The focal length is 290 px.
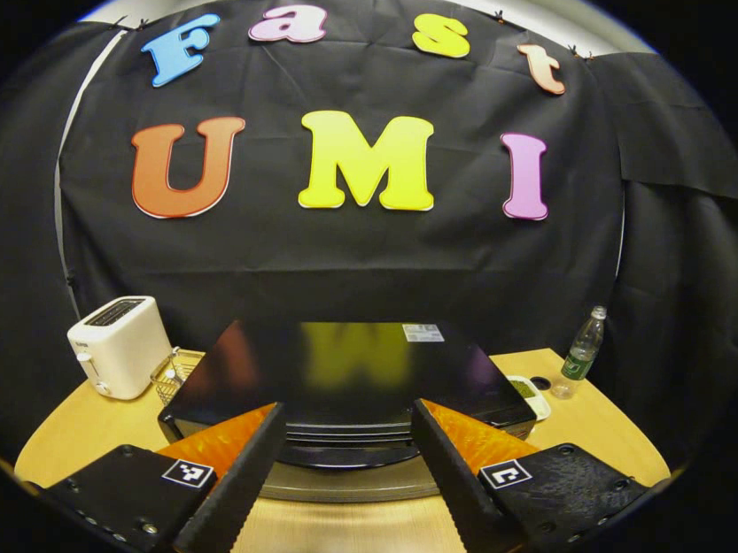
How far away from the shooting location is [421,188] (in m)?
0.659

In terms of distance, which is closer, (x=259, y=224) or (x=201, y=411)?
(x=201, y=411)

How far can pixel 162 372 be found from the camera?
399 mm

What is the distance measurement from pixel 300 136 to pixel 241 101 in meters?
0.203

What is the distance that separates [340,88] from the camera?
0.570 m

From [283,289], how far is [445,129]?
61.7 cm

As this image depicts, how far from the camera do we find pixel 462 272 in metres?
0.691

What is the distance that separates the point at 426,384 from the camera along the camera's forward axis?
22.5 centimetres

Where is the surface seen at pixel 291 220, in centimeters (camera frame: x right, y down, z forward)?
(-17.3, -14.5, 61.3)

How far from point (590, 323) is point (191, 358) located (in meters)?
0.684

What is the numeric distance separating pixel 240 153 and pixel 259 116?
122mm

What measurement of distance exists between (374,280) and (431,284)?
0.471 ft

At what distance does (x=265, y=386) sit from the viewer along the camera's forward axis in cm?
20.8

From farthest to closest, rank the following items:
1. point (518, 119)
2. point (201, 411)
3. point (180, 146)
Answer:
point (518, 119), point (180, 146), point (201, 411)

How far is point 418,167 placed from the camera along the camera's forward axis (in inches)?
25.49

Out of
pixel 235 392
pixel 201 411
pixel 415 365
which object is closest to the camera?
pixel 201 411

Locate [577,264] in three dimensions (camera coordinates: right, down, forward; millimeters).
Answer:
(627, -47, 684)

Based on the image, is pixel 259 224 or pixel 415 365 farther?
pixel 259 224

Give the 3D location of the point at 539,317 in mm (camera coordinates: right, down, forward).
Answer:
(509, 132, 729)

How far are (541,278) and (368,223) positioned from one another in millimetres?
514

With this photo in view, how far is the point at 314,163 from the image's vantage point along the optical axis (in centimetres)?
61.2

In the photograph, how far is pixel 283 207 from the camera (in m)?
0.603

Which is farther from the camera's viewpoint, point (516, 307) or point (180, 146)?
point (516, 307)
